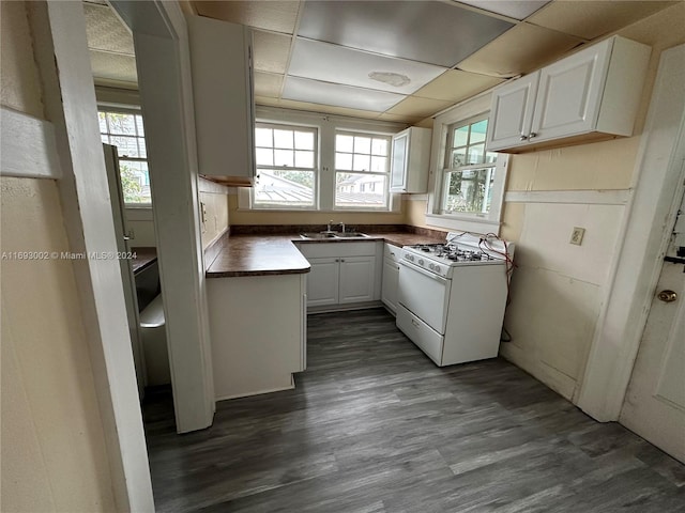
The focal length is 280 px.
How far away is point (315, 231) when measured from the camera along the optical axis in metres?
3.72

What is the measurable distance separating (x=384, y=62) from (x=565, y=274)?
2057 millimetres

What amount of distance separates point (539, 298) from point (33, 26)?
2.77 m

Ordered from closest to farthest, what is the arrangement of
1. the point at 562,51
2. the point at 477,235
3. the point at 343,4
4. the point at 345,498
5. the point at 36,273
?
the point at 36,273
the point at 345,498
the point at 343,4
the point at 562,51
the point at 477,235

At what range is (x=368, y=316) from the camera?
328cm

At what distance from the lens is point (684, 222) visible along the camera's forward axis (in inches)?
59.2

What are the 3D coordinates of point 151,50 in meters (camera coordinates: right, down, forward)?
(-0.81, -0.88, 1.19)

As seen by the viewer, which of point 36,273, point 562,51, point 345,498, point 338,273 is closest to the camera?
point 36,273

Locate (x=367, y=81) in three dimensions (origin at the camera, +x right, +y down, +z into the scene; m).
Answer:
(0.22, -1.55, 2.47)

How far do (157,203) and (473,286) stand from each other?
2188 millimetres

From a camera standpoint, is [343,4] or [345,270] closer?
[343,4]

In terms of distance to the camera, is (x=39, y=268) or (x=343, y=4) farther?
(x=343, y=4)

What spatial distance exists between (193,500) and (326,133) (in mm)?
3504

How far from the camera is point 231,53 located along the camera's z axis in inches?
57.9

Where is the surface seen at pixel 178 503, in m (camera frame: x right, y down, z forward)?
(-0.73, 1.10, 1.23)

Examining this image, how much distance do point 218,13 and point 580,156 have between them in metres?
2.48

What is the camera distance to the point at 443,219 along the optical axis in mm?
3201

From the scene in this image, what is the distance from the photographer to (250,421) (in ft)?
5.55

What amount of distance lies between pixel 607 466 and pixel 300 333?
185 cm

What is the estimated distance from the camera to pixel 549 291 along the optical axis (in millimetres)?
2107

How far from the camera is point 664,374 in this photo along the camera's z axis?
160 centimetres

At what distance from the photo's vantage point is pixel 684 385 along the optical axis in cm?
152
